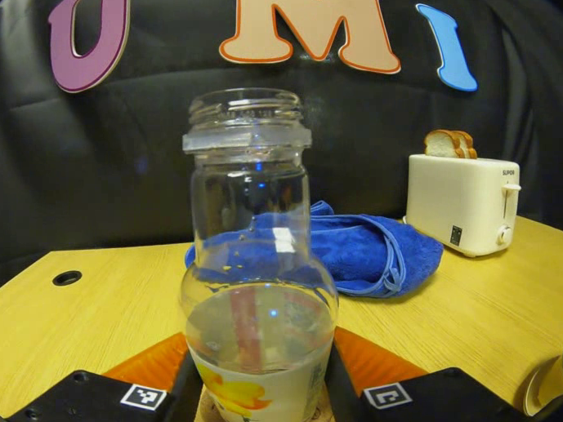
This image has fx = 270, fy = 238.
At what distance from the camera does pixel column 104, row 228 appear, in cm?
40.4 cm.
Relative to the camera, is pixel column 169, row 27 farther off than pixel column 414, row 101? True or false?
False.
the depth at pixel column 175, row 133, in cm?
38.1 cm.
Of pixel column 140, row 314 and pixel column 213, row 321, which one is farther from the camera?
Pixel column 140, row 314.
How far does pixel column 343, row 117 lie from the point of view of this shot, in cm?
42.3 cm.
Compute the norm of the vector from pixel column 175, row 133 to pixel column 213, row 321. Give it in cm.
38.2 cm.
